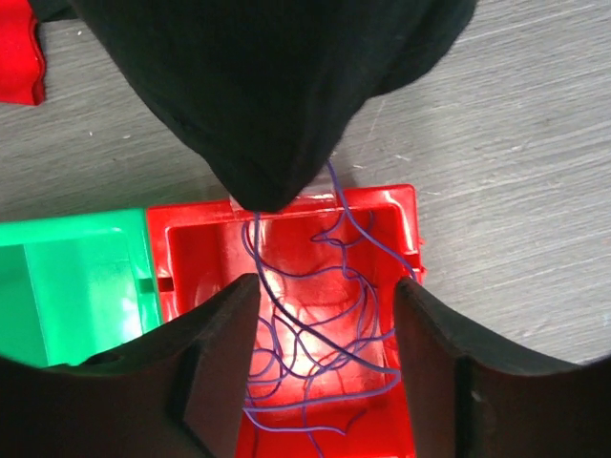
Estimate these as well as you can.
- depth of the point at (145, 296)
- 19.1 centimeters
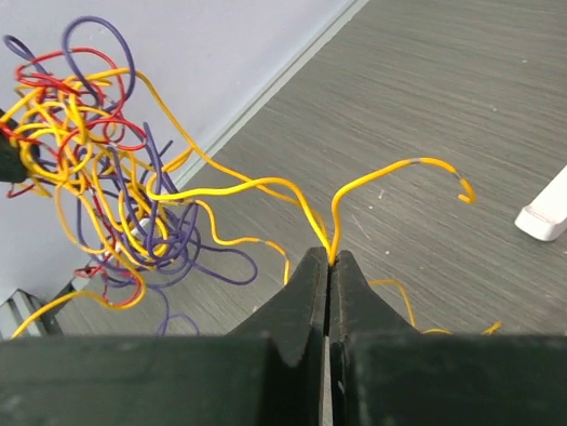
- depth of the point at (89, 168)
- 21.2 centimeters
